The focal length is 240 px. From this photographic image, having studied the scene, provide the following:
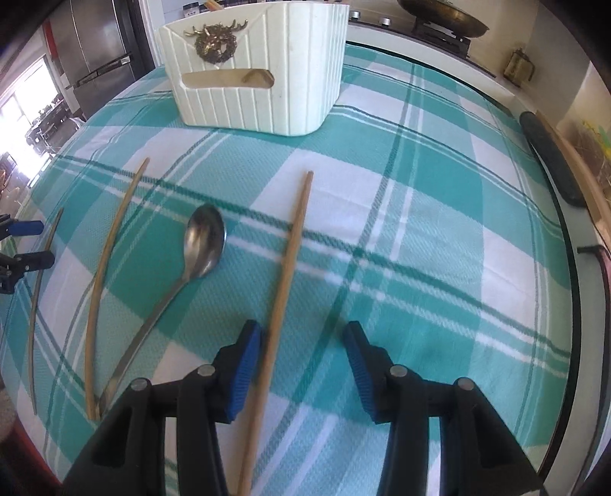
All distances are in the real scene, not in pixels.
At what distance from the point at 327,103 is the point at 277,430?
258 mm

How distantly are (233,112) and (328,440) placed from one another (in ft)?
0.832

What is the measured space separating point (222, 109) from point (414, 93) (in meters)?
0.281

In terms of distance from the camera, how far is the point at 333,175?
169mm

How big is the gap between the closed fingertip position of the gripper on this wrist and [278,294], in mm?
24

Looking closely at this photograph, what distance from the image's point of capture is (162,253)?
0.459 ft

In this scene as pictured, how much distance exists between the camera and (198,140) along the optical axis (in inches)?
7.42

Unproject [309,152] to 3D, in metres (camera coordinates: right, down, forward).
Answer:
(0.007, -0.093, 0.179)

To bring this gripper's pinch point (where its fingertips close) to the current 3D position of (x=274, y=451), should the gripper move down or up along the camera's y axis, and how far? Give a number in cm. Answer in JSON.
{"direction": "down", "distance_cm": 6.4}

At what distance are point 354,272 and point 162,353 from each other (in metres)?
0.127

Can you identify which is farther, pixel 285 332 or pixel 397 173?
pixel 397 173

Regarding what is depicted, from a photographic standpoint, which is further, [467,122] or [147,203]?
[467,122]

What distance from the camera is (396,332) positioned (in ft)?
0.401

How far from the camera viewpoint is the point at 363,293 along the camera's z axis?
13.2cm

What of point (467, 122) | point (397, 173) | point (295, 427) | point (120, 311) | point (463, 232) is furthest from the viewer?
point (467, 122)

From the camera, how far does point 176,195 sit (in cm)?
16.0

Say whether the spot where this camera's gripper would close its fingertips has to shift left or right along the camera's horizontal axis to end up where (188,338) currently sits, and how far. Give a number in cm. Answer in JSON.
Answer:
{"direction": "left", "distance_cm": 6.6}

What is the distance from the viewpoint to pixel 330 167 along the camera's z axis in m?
0.172

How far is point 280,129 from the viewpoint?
0.179 metres

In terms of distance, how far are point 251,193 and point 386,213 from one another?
9.7 centimetres

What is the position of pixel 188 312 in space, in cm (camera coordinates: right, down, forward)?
(-6.7, 2.9, 12.5)

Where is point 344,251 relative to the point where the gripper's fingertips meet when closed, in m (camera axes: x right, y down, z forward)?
(0.025, -0.044, 0.013)

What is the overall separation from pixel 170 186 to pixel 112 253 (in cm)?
7.3

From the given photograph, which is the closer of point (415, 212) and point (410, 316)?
point (410, 316)

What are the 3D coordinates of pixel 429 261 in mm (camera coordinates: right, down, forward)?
(85, -2, 141)

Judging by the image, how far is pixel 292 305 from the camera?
0.129 metres

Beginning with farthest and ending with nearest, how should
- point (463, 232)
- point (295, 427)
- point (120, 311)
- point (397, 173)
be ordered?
point (397, 173)
point (463, 232)
point (120, 311)
point (295, 427)
